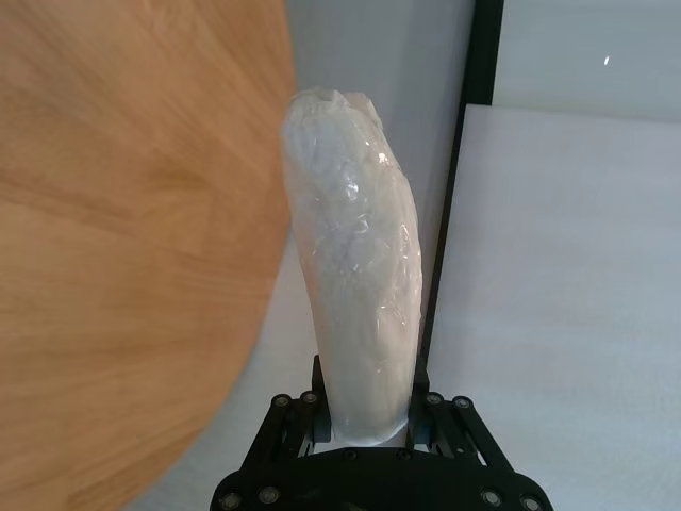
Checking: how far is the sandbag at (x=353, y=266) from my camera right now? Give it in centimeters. 13.3 centimeters.
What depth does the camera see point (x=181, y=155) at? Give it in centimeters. 37.8 centimeters.
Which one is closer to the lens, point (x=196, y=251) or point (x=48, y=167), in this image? Point (x=48, y=167).
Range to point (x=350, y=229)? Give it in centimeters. 13.3 centimeters.
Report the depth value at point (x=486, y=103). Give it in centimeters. 73.6 centimeters.
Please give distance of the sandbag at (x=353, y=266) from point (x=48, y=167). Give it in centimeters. 22.4 centimeters.
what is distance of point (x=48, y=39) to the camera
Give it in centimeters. 23.9 centimeters.
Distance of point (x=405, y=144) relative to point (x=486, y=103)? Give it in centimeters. 16.0 centimeters.
